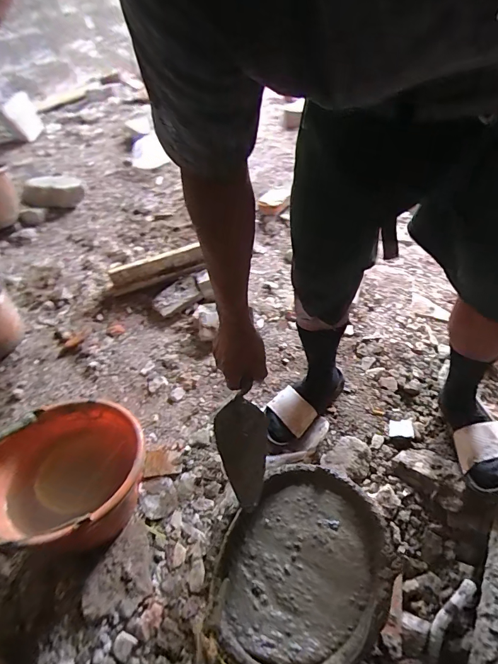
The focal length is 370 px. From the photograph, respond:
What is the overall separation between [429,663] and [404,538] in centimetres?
18.6

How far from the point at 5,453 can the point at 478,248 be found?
0.85 metres

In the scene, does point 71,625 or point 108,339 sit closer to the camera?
point 71,625

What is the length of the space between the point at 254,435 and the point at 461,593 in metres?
0.46

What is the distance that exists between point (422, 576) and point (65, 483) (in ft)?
2.38

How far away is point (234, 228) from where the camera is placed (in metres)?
0.47

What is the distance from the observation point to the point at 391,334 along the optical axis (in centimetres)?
103.8

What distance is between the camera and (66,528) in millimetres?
568

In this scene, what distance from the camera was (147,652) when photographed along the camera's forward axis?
62.1 centimetres

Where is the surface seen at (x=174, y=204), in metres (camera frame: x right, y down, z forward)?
(-0.312, -0.534, 1.560)

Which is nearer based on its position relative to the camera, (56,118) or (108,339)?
(108,339)

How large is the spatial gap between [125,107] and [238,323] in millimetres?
2398

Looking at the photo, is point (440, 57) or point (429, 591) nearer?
point (440, 57)

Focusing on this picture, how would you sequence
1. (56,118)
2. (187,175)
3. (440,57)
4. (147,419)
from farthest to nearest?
(56,118) > (147,419) > (187,175) > (440,57)

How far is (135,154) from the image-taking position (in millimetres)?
1728

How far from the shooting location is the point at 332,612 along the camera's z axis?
19.70 inches

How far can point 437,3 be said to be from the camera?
0.19 metres

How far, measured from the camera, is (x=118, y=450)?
2.848ft

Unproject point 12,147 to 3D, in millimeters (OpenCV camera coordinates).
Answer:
(-1228, -962, 1961)

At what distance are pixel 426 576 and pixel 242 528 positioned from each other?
386 mm

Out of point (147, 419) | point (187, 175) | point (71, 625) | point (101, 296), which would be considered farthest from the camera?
point (101, 296)

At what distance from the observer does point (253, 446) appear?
0.59 metres

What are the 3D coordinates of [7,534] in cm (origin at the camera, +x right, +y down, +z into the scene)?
(-40.1, 33.7, 61.4)
